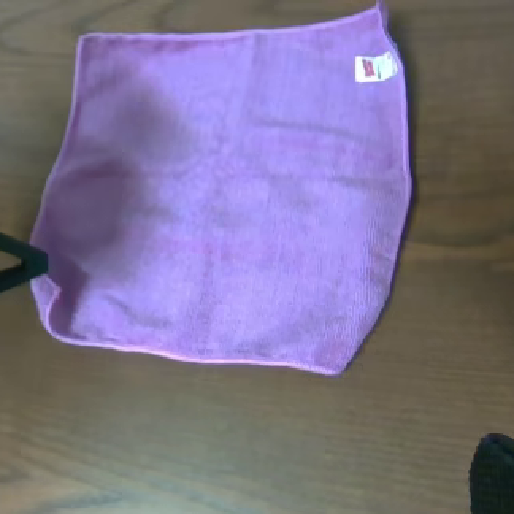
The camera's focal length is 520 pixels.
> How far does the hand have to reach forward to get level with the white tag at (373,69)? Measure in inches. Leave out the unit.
14.2
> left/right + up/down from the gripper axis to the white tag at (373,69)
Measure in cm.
right by 11.7, up by 5.7
